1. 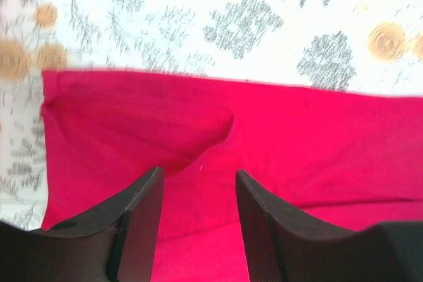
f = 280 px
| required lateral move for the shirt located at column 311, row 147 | right |
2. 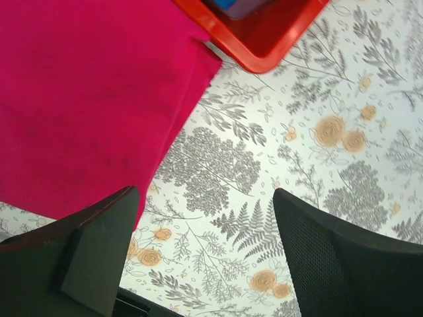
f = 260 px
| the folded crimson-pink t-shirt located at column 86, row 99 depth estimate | 0.205 meters |
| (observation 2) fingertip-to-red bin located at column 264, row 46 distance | 0.142 meters |
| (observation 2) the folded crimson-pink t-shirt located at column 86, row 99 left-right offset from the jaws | left by 0.094 meters |
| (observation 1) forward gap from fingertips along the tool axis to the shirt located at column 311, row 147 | 0.087 meters |
